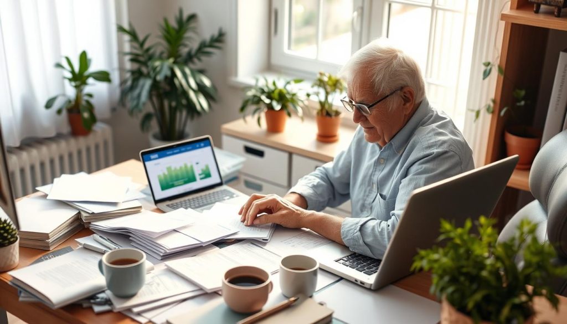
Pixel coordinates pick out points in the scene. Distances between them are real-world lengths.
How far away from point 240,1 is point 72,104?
100 centimetres

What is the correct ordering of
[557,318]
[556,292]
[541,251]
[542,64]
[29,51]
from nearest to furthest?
[541,251]
[557,318]
[556,292]
[542,64]
[29,51]

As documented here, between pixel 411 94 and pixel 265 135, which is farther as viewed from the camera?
pixel 265 135

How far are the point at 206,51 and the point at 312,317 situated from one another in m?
2.26

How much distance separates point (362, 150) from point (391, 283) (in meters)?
0.62

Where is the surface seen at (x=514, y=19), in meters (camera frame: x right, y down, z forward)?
(0.77, -0.47, 2.10)

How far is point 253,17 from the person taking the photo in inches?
134

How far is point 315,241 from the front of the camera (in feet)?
5.84

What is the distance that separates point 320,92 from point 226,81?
688mm

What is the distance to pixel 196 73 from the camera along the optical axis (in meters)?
3.28

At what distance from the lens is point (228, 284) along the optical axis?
140 cm

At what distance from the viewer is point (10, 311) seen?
1.59m

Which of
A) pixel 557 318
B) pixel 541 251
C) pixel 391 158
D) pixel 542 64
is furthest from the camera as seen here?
pixel 542 64

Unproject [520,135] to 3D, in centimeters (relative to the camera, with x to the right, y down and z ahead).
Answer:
(92, -10, 245)

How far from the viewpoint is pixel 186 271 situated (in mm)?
1570

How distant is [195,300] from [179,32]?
214cm

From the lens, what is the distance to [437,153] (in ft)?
5.88

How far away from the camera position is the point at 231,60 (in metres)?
3.44

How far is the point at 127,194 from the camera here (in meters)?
1.96

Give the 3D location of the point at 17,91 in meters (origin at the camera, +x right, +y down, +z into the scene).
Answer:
(-1.25, -0.33, 2.99)

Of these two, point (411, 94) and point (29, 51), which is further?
point (29, 51)

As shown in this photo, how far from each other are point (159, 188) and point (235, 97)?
1.57 m
